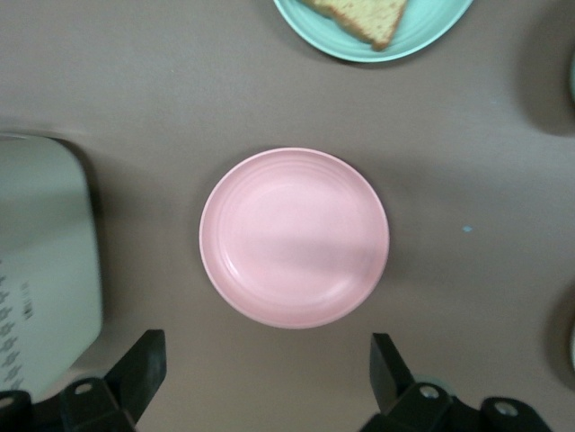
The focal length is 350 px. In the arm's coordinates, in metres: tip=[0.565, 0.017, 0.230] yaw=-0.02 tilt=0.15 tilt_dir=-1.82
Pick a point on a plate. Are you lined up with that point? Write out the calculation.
Plate: at (294, 231)
Going straight down, the gripper lands at: (287, 228)
Gap right in the image ≈ 0.007 m
Gap up in the image ≈ -0.003 m
Image right, in the arm's axes = (cos(yaw), sin(yaw)) = (cos(-0.02), sin(-0.02)) = (1.000, -0.020)
Image up, in the arm's axes = (-sin(yaw), cos(yaw)) = (0.020, 1.000)
Move = gap right × image right + gap up × image up = 0.007 × (1.000, -0.020) + (-0.003) × (0.020, 1.000) = (0.007, -0.003) m
Goal = tip + move = (0.565, 0.017) + (0.007, -0.003) = (0.572, 0.014) m
Length of the move = √(0.007² + (-0.003)²) = 0.008 m
Lined up (within 0.02 m)? 0.008 < 0.02, so yes
